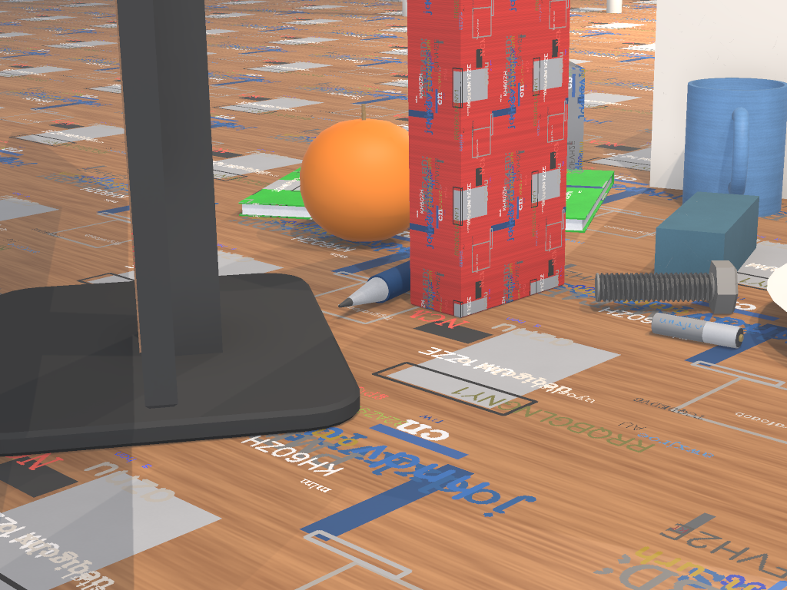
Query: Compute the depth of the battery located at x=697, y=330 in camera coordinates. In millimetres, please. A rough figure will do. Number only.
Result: 661
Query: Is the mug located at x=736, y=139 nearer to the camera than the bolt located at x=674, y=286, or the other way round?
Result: bolt
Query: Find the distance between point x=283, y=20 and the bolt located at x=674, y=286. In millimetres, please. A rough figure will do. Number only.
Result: 1875
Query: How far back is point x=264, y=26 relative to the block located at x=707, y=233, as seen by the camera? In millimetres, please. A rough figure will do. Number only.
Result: 1622
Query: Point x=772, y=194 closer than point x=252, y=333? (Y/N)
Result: N
